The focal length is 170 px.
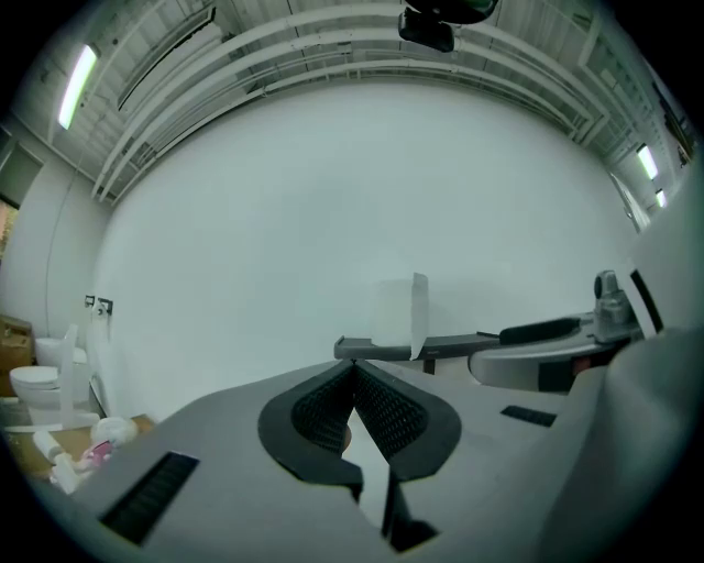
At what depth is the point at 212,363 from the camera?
33.4 centimetres

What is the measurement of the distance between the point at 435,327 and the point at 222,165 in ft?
3.364

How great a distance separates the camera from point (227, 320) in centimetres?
35.9

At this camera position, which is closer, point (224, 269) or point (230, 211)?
point (224, 269)

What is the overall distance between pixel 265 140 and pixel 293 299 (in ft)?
2.494

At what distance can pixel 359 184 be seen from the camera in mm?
419

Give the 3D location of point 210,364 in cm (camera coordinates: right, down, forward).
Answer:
(-37.4, 22.6, 33.4)

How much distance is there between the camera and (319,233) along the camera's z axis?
388 mm

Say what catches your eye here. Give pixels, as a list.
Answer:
- holder (378,348)
- roll (397,312)

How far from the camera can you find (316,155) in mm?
481

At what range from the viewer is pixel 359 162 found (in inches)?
17.61

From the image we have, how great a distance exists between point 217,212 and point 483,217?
32.95 inches

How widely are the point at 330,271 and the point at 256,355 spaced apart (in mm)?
258

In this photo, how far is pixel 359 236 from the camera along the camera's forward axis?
0.374 metres

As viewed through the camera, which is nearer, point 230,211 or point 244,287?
point 244,287

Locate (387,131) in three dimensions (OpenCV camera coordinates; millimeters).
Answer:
(136, -560, 495)

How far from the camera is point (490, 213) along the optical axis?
363 mm

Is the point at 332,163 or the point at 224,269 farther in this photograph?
the point at 332,163
